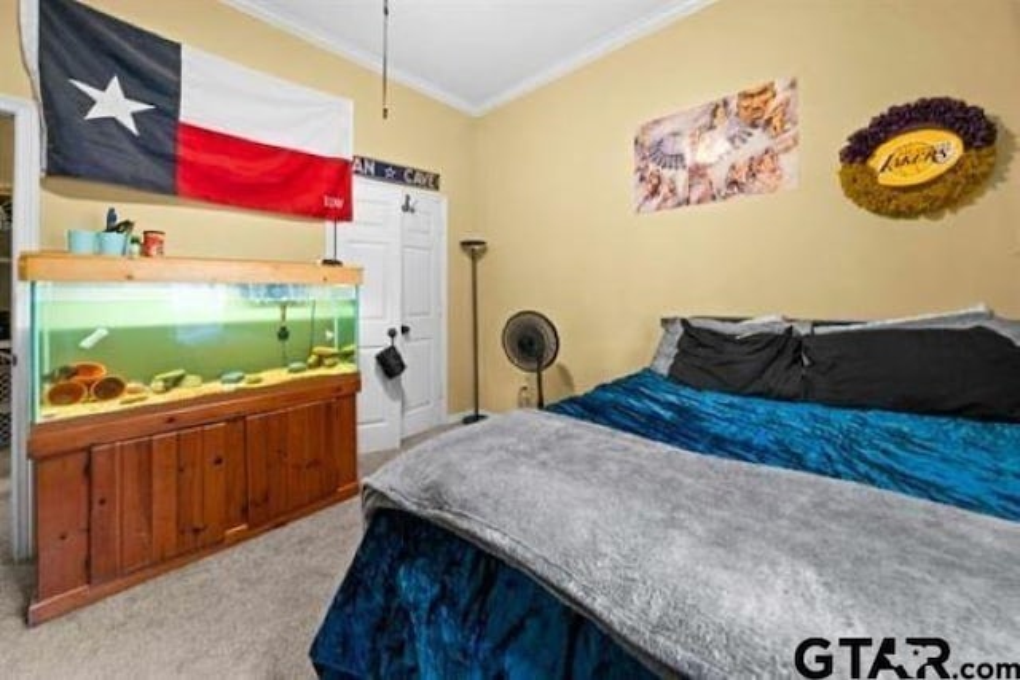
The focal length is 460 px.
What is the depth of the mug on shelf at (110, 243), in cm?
196.8
